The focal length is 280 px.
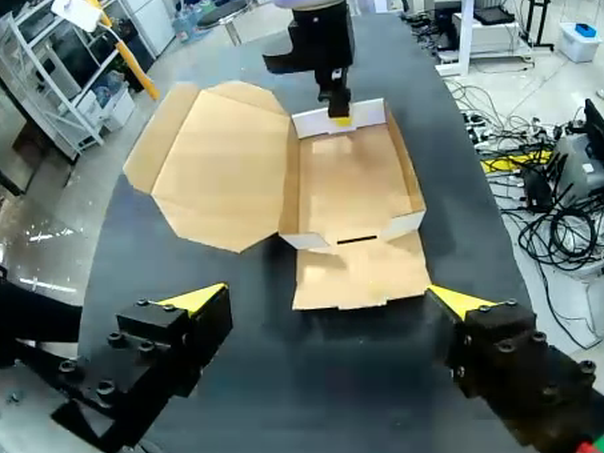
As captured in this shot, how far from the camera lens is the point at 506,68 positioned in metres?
1.279

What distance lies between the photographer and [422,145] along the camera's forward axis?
0.343 m

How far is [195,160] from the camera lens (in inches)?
10.80

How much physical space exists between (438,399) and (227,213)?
11.03 inches

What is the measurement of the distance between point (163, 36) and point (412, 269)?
4.496m

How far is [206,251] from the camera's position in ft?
1.225

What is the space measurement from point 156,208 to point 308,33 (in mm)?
371

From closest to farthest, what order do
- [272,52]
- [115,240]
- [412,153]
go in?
1. [272,52]
2. [412,153]
3. [115,240]

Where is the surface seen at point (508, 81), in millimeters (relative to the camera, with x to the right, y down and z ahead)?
(1287, -869, 1233)

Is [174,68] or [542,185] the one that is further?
[174,68]

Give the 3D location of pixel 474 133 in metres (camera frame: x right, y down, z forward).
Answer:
(0.831, -0.431, 1.126)

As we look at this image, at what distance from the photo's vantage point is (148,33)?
109.69 inches

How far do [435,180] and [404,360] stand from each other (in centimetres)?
21.4

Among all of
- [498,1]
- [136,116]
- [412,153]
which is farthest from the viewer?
[136,116]

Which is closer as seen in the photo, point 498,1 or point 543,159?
point 543,159

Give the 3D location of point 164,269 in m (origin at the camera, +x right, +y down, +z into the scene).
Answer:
(-0.204, 0.069, 0.381)

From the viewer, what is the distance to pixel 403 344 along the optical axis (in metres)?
0.251

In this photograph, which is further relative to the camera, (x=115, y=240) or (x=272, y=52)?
(x=115, y=240)

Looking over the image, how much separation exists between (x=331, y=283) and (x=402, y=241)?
0.292ft

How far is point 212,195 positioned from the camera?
27.4 cm

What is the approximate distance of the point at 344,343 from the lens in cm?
27.0

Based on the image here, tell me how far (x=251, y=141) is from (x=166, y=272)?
22.9cm

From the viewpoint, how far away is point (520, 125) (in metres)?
1.090
